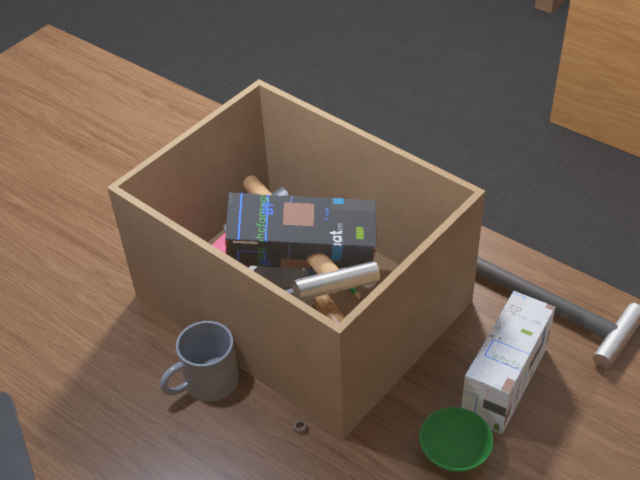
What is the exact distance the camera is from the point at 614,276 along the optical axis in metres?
2.642

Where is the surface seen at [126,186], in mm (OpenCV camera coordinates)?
(-261, -72, 1292)

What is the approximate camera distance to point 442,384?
1301 mm

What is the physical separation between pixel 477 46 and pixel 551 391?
7.652 feet

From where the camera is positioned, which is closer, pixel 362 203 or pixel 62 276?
pixel 362 203

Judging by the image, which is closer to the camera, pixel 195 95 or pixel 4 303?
pixel 4 303

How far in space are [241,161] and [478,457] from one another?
0.574 m

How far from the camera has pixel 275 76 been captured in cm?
334.6

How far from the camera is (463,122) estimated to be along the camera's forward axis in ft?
10.274

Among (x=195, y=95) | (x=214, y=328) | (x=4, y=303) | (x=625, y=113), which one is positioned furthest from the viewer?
(x=625, y=113)

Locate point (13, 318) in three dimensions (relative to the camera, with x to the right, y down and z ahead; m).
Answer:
(-0.452, 0.116, 1.412)

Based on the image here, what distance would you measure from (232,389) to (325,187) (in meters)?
0.350

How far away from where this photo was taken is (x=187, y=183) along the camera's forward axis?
139.4cm

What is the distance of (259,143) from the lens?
1.491 m

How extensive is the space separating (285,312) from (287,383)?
153 millimetres

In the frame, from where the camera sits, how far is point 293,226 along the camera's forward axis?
124.3cm

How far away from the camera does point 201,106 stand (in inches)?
68.86
